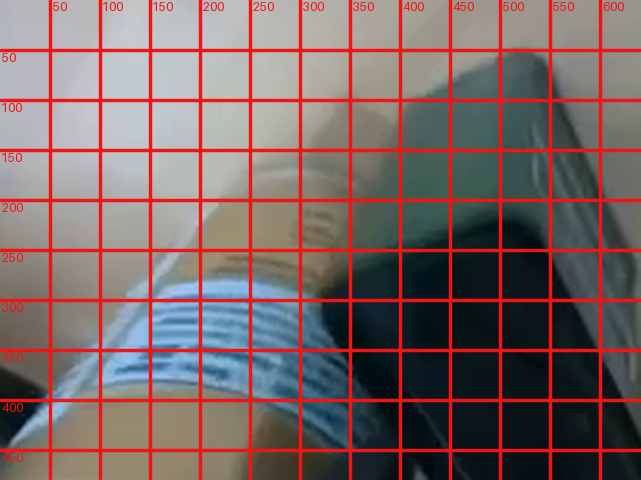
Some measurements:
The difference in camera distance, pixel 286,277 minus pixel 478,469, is 2.6 cm.
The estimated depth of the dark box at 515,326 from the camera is 11.8 cm.
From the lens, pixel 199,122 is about 20.6 cm away.
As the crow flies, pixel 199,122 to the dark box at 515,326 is 10.6 cm.
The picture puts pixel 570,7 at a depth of 17.8 cm.
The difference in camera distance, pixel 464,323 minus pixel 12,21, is -8.5 cm.
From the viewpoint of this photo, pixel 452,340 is 12.1 cm away.
